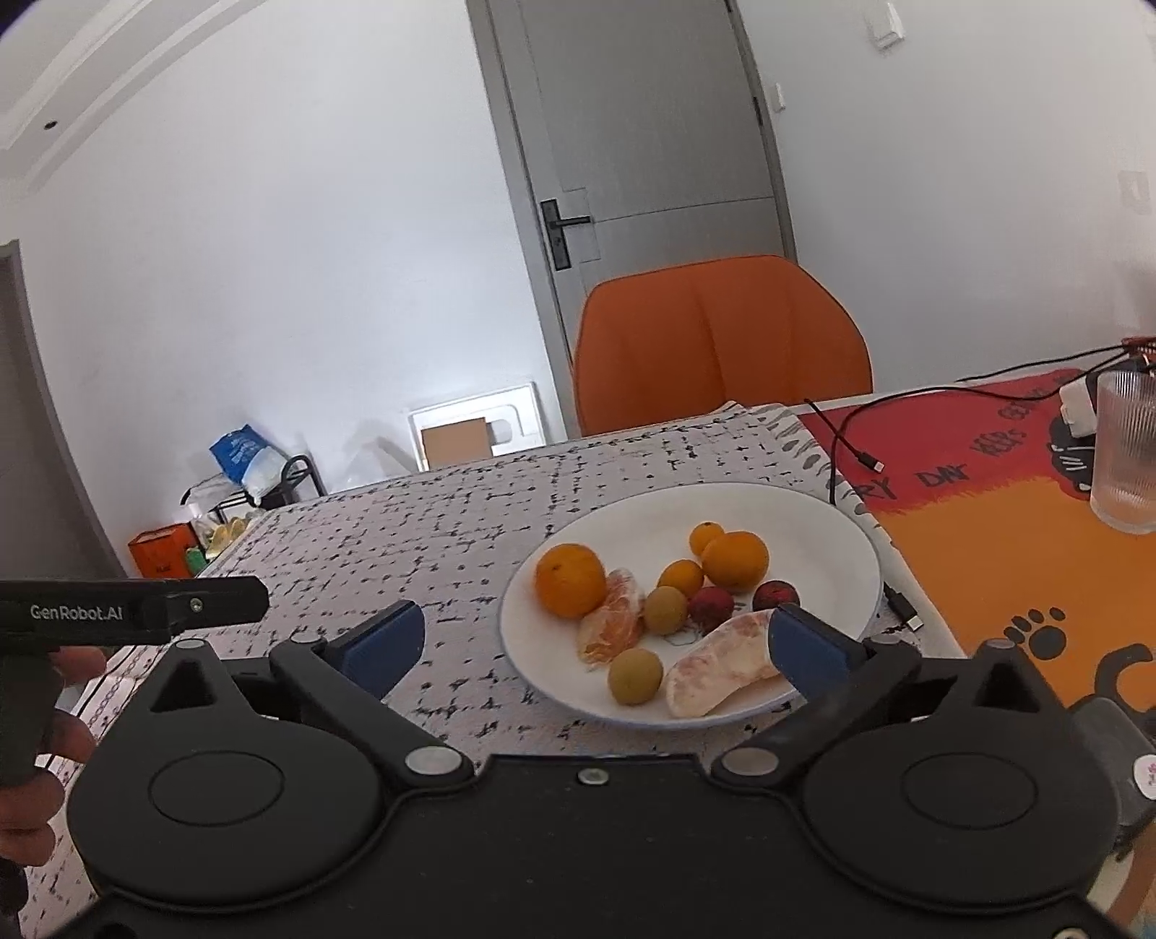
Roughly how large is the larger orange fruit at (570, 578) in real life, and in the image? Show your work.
Actual size ≈ 4.2 cm
Endpoints: (570, 544), (570, 618)
Apparent size = 618 - 544 = 74 px
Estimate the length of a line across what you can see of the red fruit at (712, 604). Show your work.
Actual size ≈ 2.5 cm
Endpoints: (692, 620), (729, 593)
Apparent size = sqrt((729 - 692)^2 + (620 - 593)^2) = 46 px
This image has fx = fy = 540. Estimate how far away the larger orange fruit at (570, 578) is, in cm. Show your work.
Depth = focal length * actual size / apparent size = 540 * 4.2 / 74 = 30.6 cm
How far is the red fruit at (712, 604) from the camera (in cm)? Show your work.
Depth = focal length * actual size / apparent size = 540 * 2.5 / 46 = 29.3 cm
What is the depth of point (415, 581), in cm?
39.9
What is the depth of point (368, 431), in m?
1.90
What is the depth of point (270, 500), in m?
1.81
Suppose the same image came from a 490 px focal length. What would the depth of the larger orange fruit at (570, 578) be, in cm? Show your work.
Depth = focal length * actual size / apparent size = 490 * 4.2 / 74 = 27.8 cm
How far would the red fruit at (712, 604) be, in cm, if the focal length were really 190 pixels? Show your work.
Depth = focal length * actual size / apparent size = 190 * 2.5 / 46 = 10.3 cm
